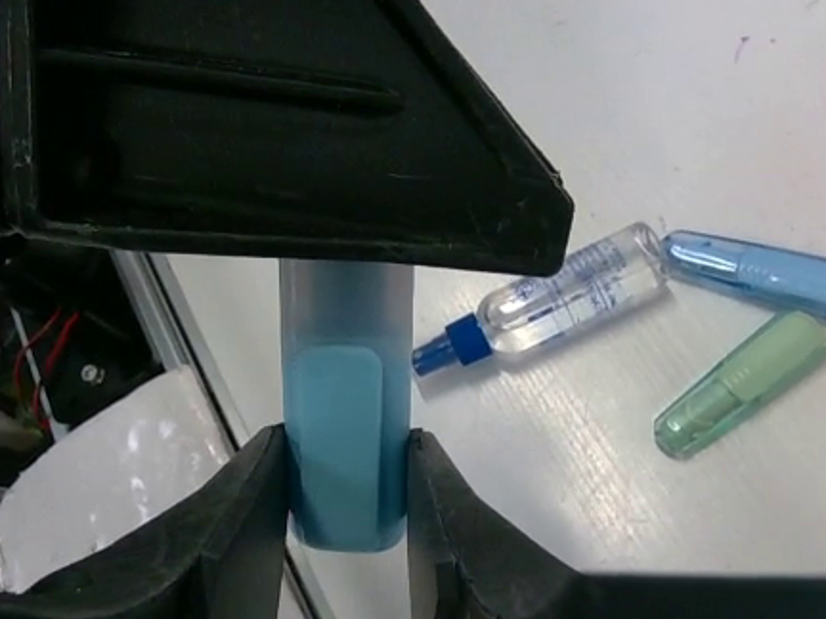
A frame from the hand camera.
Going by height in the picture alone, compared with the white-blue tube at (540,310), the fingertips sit lower.
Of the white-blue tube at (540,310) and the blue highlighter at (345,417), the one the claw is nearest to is the blue highlighter.
